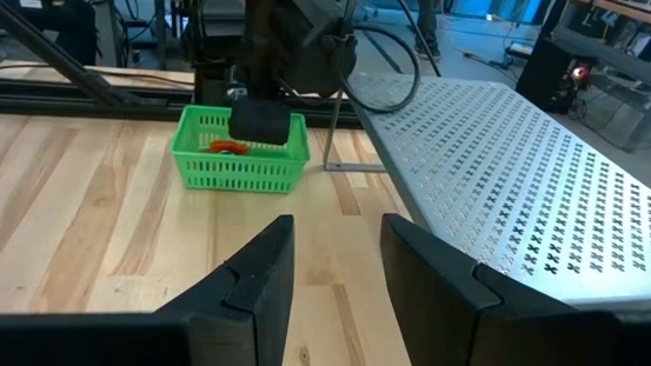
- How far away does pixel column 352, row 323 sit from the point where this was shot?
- 333 millimeters
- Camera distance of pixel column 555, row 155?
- 346 millimeters
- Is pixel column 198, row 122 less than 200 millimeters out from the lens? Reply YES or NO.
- NO
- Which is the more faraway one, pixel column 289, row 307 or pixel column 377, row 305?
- Pixel column 377, row 305
